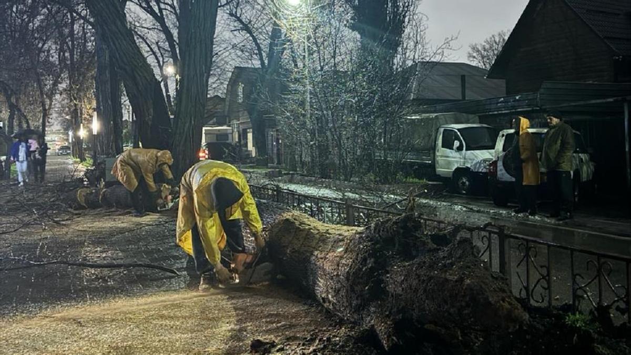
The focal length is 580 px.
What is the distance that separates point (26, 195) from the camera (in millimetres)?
16594

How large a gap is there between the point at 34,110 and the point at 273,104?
30.5 m

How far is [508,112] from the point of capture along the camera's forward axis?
16.6 m

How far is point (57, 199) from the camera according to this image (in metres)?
14.5

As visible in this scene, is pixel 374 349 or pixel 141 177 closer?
pixel 374 349

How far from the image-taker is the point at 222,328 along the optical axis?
4.57 metres

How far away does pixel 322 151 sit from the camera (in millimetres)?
16359

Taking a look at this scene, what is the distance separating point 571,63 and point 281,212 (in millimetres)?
18813

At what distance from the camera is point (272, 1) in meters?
18.0

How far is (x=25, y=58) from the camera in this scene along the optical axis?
24844 mm

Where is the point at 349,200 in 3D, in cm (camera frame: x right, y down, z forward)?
(41, 28, 698)

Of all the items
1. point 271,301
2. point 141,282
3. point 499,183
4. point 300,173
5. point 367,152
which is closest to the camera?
point 271,301

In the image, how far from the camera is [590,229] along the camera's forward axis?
28.4 feet

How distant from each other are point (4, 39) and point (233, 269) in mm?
20221

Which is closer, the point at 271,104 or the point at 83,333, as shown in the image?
the point at 83,333

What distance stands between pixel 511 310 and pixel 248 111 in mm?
34191

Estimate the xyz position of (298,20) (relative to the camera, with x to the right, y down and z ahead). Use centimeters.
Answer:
(-45, -415, 1517)

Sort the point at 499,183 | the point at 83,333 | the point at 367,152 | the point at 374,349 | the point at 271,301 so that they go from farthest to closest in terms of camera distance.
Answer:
the point at 367,152 → the point at 499,183 → the point at 271,301 → the point at 83,333 → the point at 374,349

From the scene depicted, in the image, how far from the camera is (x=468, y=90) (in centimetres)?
3488

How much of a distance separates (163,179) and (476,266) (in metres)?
10.5

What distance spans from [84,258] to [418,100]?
12.8 meters

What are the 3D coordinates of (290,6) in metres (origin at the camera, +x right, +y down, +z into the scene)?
(-0.67, -4.57, 15.38)

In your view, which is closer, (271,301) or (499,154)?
(271,301)
